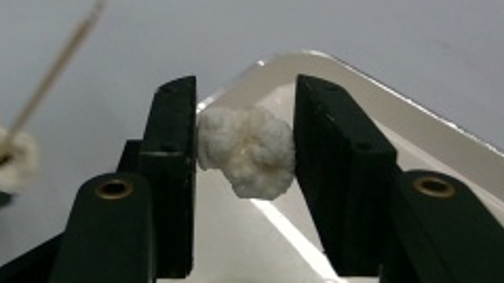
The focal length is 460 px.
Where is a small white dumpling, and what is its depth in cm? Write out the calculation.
Position in the image: (3, 165)
Opposite edges: (0, 190), (6, 131)
Size in the image = sqrt((6 - 0)^2 + (190 - 131)^2) = 59 px
Actual size: about 2.0 cm
Distance = focal length * actual size / size in the image = 460 * 2.0 / 59 = 15.6 cm
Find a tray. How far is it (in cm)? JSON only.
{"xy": [256, 243], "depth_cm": 18.9}
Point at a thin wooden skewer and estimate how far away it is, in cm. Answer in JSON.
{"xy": [89, 22], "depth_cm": 36.0}
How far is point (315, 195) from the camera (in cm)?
8.6
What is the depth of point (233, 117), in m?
0.098
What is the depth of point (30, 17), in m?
0.393
